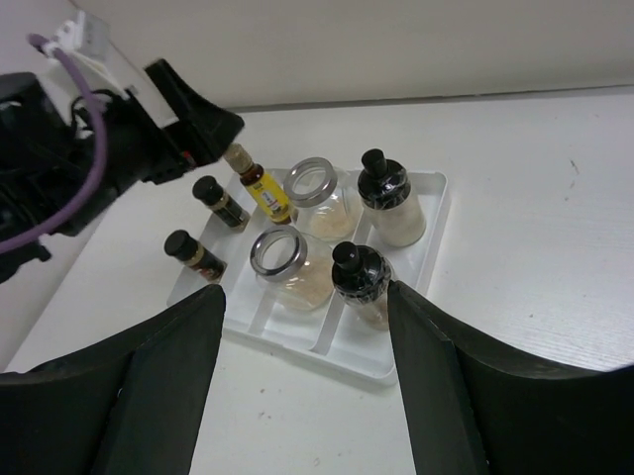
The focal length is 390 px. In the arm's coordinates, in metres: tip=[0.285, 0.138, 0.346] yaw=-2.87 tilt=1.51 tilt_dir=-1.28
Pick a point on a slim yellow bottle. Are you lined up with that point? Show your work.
Slim yellow bottle: pixel (261, 183)
Going straight down, the gripper lands at: (437, 435)
Gap right in the picture ≈ -0.162 m
Gap up in the picture ≈ 0.306 m
Picture right, in the arm's axes = (cos(yaw), sin(yaw)) = (cos(-2.87), sin(-2.87)) = (-0.963, -0.268)
Picture up, in the arm's axes = (-sin(yaw), cos(yaw)) = (0.268, -0.963)
Move = gap right · picture right + gap up · picture up = -0.162 · (-0.963, -0.268) + 0.306 · (0.268, -0.963) = (0.238, -0.251) m
Goal = tip + move = (0.285, 0.138) + (0.238, -0.251) = (0.523, -0.113) m
Distance to move = √(0.238² + (-0.251)²) = 0.346 m
Lined up (within 0.02 m)? 0.346 ≥ 0.02, so no
